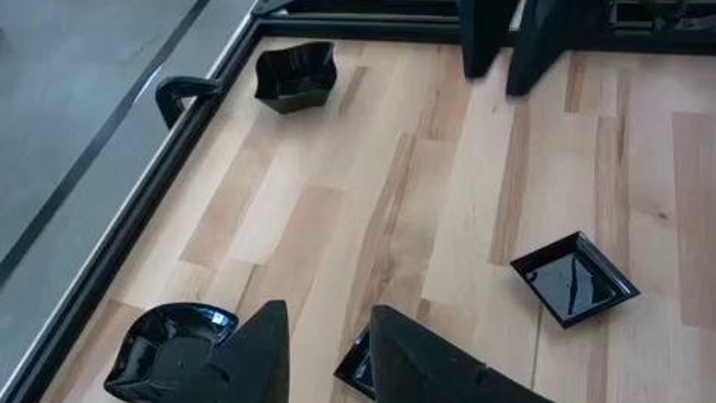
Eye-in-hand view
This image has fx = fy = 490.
What lateral correction lines the TCP up with the small square dish seen at (x=573, y=277)?
A) right by 202 millimetres
B) left by 202 millimetres
A

How much reach is still needed along the approach axis to get level with the small square dish seen at (x=573, y=277)?
A) 346 millimetres
B) 504 millimetres
C) 734 millimetres
D) 238 millimetres
D

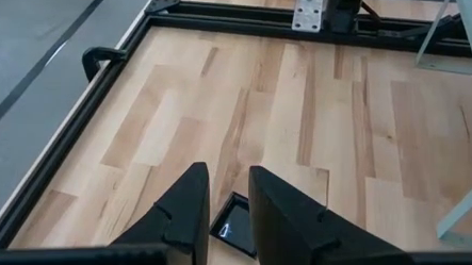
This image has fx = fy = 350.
How much reach is still needed along the approach axis to get level with the square black plate seen at (x=231, y=228)?
A) 116 millimetres
B) 237 millimetres
C) 165 millimetres
D) 339 millimetres
B

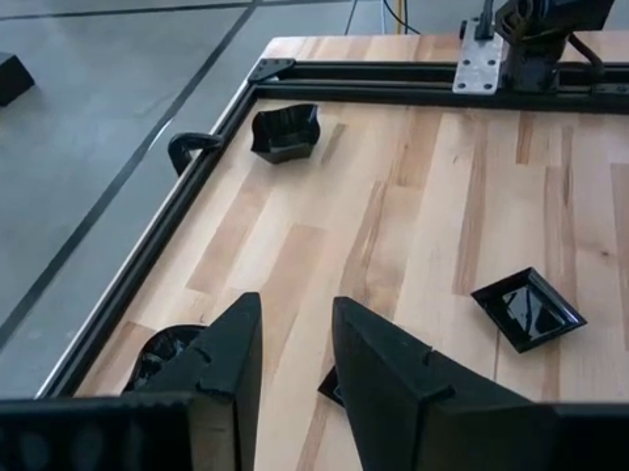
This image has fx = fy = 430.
How much reach is still needed along the approach axis to get level with the small square dish seen at (x=533, y=314)?
A) 217 millimetres
B) 305 millimetres
A

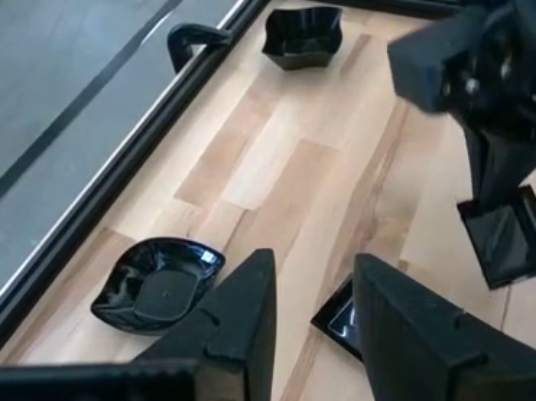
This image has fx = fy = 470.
How much reach is still needed along the approach axis to get level with the square black dish seen at (x=510, y=235)?
A) 858 millimetres
B) 397 millimetres
C) 184 millimetres
C

